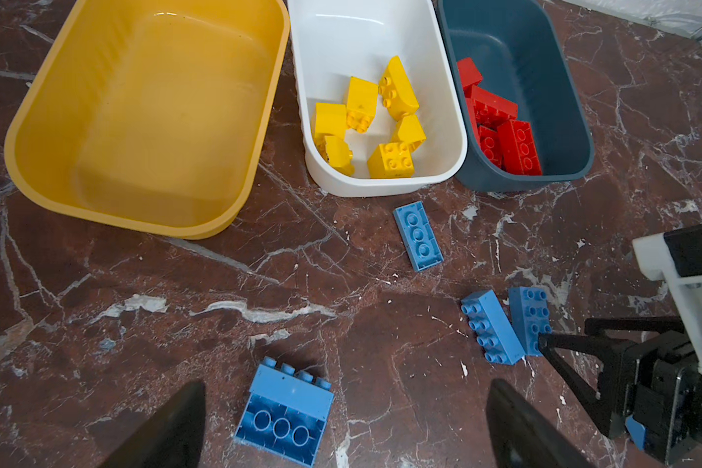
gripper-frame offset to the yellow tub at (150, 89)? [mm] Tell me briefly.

You'd move 186 millimetres left, 41 millimetres up and 280 millimetres forward.

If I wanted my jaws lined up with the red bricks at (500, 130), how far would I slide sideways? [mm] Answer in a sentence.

Relative to the jaws, the side-to-side position of the red bricks at (500, 130) is 183 millimetres right.

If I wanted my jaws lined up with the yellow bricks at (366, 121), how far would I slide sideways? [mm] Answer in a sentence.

Relative to the jaws, the side-to-side position of the yellow bricks at (366, 121) is 26 millimetres right.

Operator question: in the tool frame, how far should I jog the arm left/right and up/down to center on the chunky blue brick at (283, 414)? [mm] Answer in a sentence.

It's 47 millimetres left and 166 millimetres down in the gripper's frame.

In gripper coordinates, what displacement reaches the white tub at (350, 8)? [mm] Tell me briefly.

It's 12 millimetres right, 112 millimetres up and 403 millimetres forward.

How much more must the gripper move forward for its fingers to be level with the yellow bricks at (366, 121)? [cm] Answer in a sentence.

The forward offset of the yellow bricks at (366, 121) from the gripper's fingertips along the gripper's axis is 29.0 centimetres.

